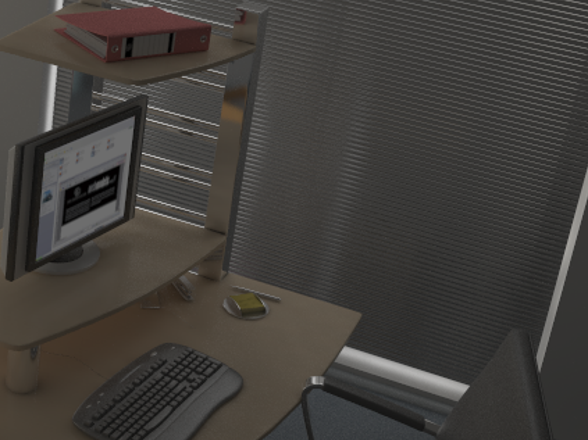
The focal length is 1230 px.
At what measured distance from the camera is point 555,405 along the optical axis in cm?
445

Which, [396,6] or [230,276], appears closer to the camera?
[230,276]

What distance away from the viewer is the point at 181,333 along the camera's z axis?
336 cm

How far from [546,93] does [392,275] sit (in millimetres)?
879

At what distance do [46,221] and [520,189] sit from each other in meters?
1.81

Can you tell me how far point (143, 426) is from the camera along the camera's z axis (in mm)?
2937

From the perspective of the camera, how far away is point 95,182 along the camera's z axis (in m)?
3.21

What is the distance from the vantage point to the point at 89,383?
3.08m

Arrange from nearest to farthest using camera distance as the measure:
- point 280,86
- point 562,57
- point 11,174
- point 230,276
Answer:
1. point 11,174
2. point 230,276
3. point 562,57
4. point 280,86

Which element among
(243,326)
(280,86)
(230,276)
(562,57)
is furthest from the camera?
(280,86)

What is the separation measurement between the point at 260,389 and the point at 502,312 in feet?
4.91

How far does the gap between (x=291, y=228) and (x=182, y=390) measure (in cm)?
155

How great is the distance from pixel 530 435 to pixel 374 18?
1.89 meters

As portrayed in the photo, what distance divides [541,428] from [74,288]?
1.21m

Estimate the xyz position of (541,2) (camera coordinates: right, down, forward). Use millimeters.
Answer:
(786, -698, 3989)

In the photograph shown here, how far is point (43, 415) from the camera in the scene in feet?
9.63

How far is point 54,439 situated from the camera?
286 cm

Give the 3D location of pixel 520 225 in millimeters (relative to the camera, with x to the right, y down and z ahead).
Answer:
(764, 15, 4300)

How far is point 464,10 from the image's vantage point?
4073 mm

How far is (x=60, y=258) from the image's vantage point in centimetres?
327

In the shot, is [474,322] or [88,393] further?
[474,322]

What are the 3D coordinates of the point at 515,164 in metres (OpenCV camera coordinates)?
(0.74, -0.19, 4.23)

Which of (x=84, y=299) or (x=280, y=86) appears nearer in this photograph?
(x=84, y=299)
